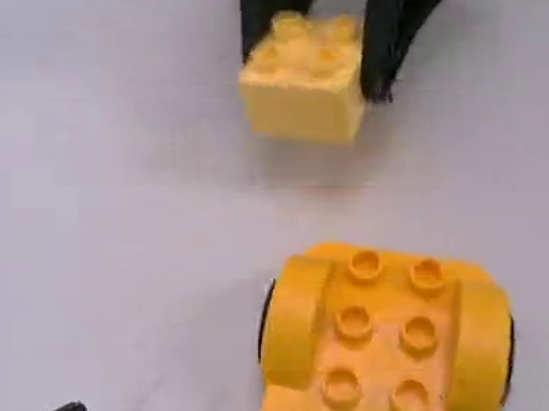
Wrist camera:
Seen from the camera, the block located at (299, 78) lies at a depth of 14.8 centimetres.
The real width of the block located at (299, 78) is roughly 3.4 centimetres.
